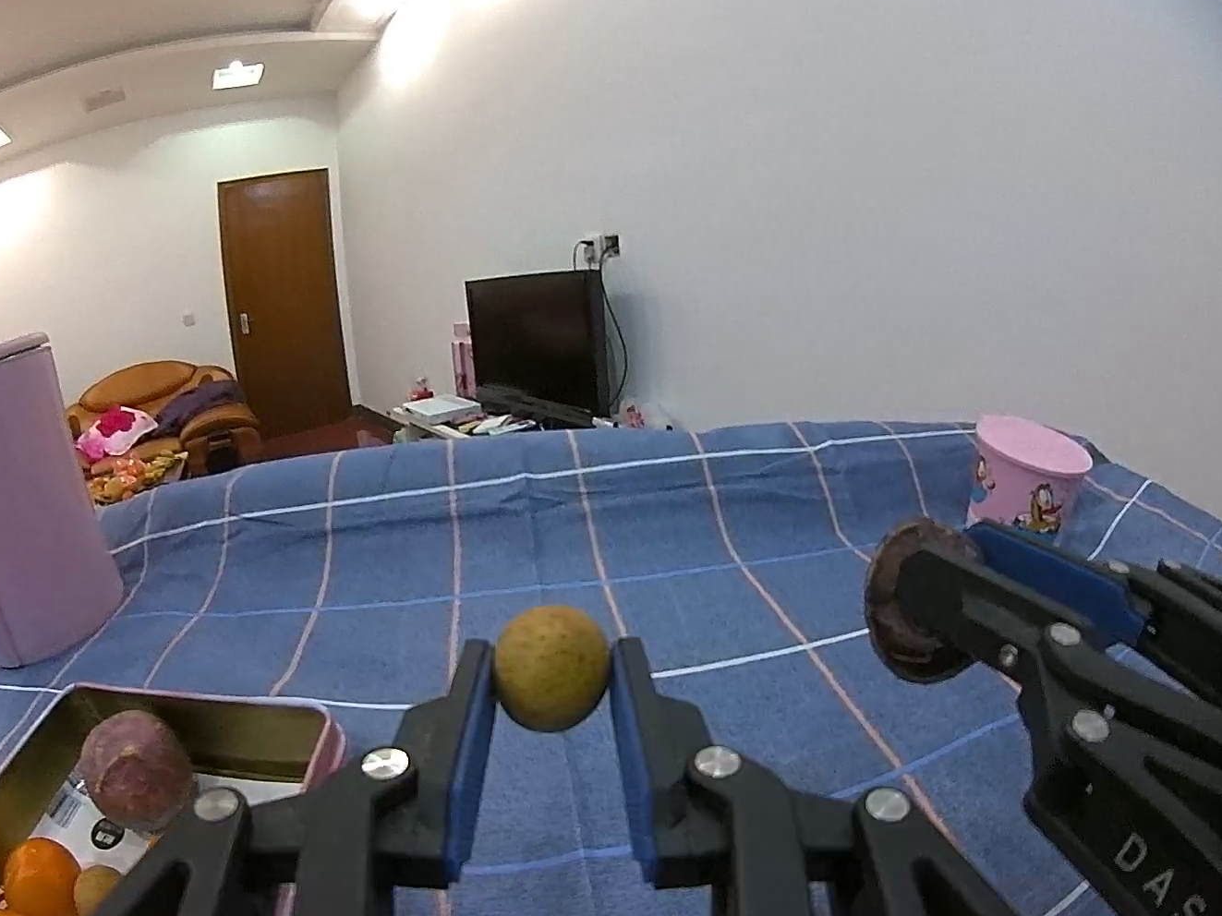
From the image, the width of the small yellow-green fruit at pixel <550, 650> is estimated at two centimetres.
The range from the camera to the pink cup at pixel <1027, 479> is twenty-eight centimetres.
